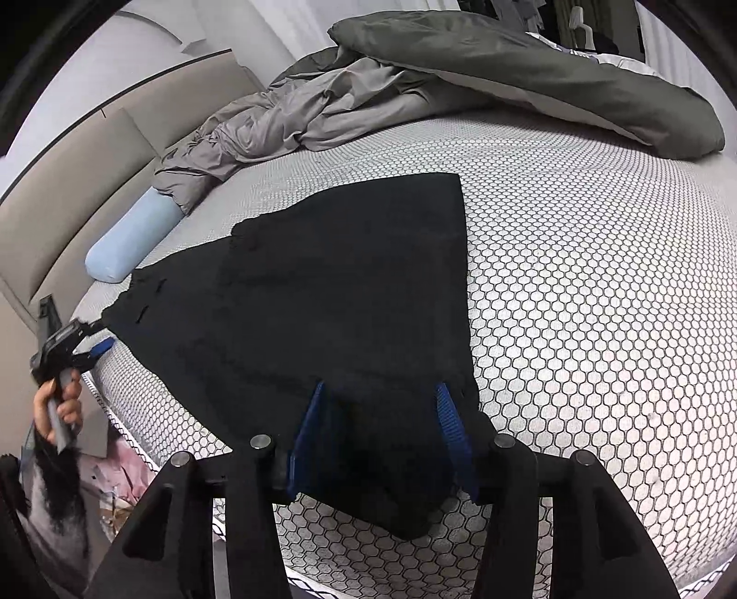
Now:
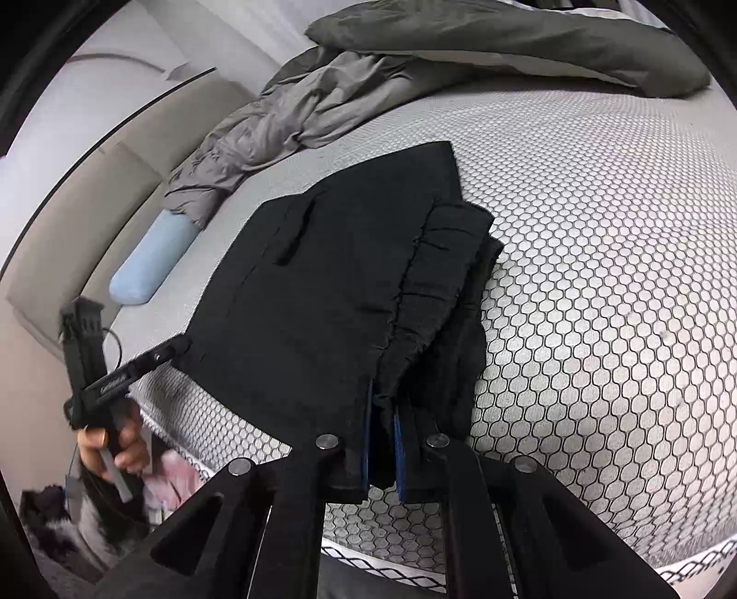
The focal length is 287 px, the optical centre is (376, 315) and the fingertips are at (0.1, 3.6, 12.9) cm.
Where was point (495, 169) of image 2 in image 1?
[504, 213]
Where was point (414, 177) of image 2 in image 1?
[416, 208]
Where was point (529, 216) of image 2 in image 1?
[529, 266]
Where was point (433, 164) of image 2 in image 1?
[438, 197]
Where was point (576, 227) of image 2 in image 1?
[574, 285]
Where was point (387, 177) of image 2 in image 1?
[386, 203]
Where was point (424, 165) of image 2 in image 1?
[429, 197]
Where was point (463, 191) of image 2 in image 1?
[468, 231]
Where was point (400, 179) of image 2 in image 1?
[400, 207]
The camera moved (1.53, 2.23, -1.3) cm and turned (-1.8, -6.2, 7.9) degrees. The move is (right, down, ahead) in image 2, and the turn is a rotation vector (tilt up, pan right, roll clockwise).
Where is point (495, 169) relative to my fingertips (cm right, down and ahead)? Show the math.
Match in image 1: (504, 213)
Lens distortion: too large to triangulate
Depth by eye ≈ 23.6 cm
Right of the camera ≈ 11.7 cm
Down from the camera ≈ -14.2 cm
Offset = (right, down, depth) − fingertips = (11.7, -14.2, 23.6) − (0.1, 3.6, 12.9) = (11.6, -17.8, 10.7) cm
Between the fingers? no
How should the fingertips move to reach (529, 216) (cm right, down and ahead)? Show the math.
Match in image 1: (529, 266)
Lens distortion: too large to triangulate
Depth by eye ≈ 18.1 cm
Right of the camera ≈ 11.4 cm
Down from the camera ≈ -7.3 cm
Offset = (right, down, depth) − fingertips = (11.4, -7.3, 18.1) − (0.1, 3.6, 12.9) = (11.3, -10.9, 5.2) cm
Between the fingers? no
